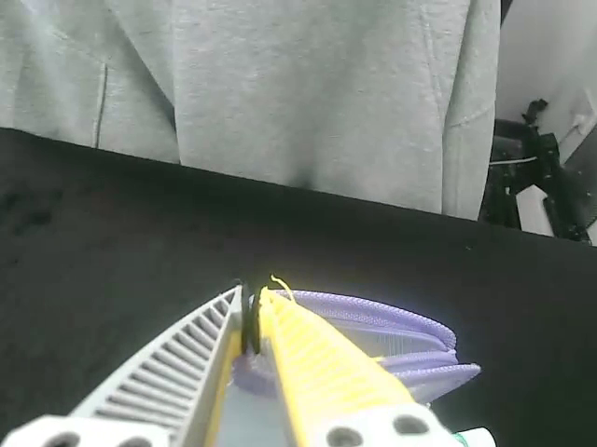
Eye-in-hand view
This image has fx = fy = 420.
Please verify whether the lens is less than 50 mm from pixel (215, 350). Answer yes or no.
No.
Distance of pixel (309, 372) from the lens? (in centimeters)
Approximately 9.0 cm.
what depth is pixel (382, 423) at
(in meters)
Approximately 0.071 m.
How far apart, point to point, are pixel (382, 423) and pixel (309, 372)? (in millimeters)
Approximately 22 mm.
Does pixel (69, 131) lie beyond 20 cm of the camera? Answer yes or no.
Yes.
